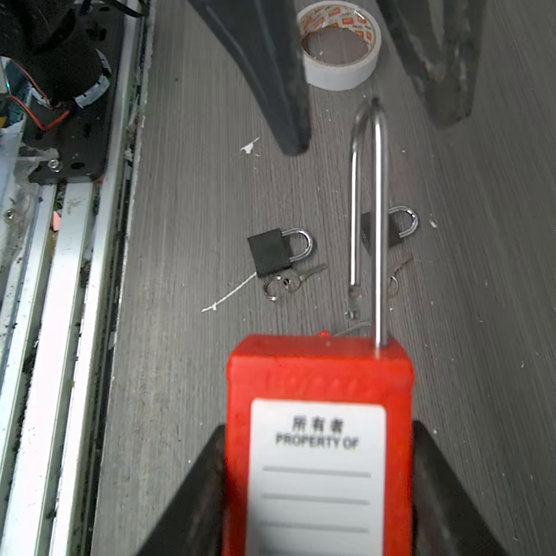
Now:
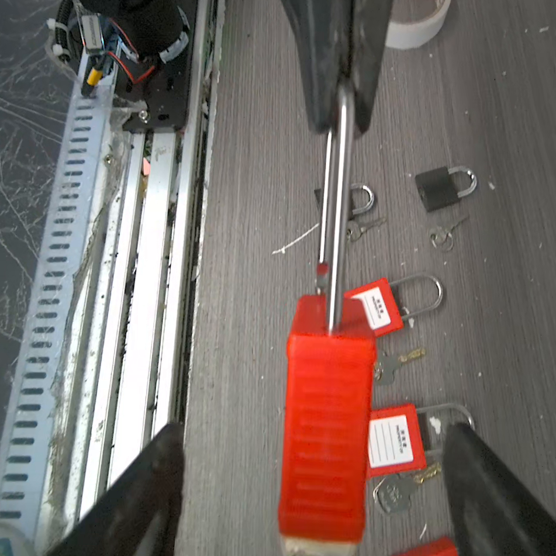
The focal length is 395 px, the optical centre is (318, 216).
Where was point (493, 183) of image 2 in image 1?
[434, 222]
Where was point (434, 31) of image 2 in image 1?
[366, 73]
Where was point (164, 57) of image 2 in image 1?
[80, 101]
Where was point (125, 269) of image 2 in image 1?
[25, 342]
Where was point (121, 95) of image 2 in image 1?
[29, 143]
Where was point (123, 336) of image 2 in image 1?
[18, 425]
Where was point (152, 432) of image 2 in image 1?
[50, 547]
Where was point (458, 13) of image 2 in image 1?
[389, 55]
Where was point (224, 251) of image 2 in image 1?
[145, 313]
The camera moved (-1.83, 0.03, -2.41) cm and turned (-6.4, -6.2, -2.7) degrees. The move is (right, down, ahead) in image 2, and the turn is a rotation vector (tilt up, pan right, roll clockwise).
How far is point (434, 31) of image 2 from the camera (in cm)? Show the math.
In image 1: (366, 73)
Lens distortion: small, but non-square pixels can throw off triangulation
Depth by eye ≈ 39.5 cm
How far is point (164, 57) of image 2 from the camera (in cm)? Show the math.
In image 1: (80, 101)
Lens distortion: small, but non-square pixels can throw off triangulation
Depth by eye ≈ 38.4 cm
